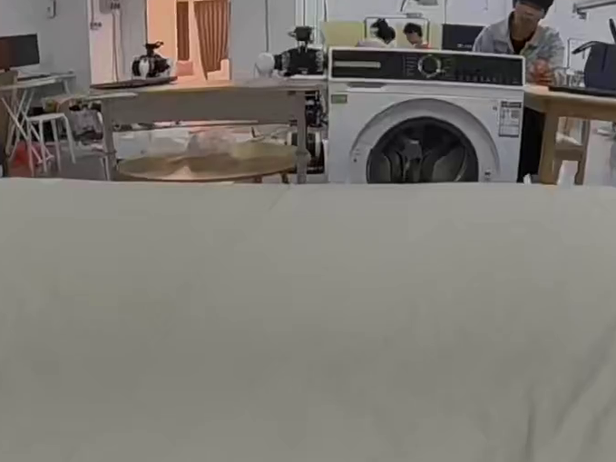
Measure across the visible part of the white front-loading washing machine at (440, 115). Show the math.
Physical size ≈ 57.8 cm
Endpoints: (328, 115), (522, 115)
Apparent size = 522 - 328 = 194 px
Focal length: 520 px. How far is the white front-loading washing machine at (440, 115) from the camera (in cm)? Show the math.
Distance from the camera = focal length × physical size / apparent size = 520 × 57.8 / 194 = 154.9 cm
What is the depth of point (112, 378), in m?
0.409
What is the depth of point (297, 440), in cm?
35.2
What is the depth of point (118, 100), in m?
1.618
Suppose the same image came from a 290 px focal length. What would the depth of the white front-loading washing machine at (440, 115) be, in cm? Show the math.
Distance from the camera = focal length × physical size / apparent size = 290 × 57.8 / 194 = 86.4 cm
